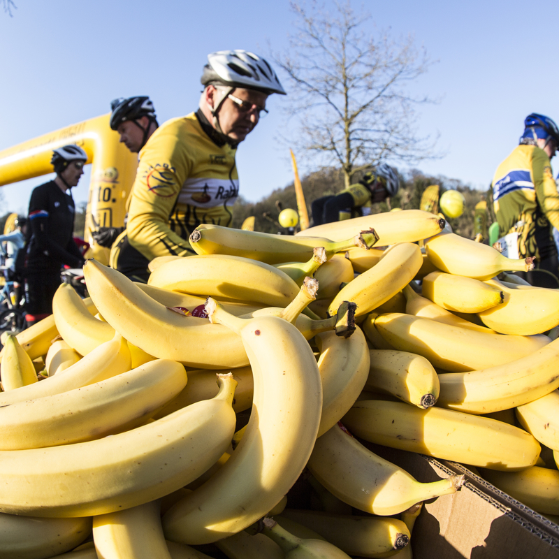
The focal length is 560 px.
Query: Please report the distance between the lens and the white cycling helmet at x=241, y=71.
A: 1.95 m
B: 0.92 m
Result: A
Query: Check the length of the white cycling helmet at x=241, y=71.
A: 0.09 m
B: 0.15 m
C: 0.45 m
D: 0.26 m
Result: D
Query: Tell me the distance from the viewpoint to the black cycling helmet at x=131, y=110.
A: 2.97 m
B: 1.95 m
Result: A
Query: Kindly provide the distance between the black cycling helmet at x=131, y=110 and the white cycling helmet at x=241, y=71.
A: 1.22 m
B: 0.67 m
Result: A
